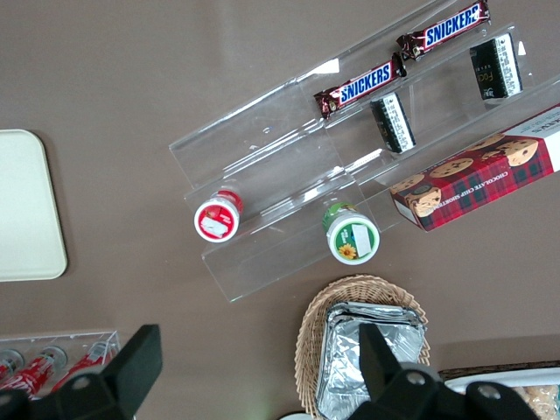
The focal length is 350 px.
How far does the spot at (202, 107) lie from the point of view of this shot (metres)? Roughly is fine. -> approx. 0.54 m
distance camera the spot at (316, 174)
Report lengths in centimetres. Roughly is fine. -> approx. 57 cm
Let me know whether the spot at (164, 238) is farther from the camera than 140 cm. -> no
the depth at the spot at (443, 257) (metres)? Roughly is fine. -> approx. 0.61 m
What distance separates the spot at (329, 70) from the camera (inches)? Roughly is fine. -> approx. 21 in
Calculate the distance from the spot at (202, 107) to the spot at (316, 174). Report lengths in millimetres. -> approx. 210 mm
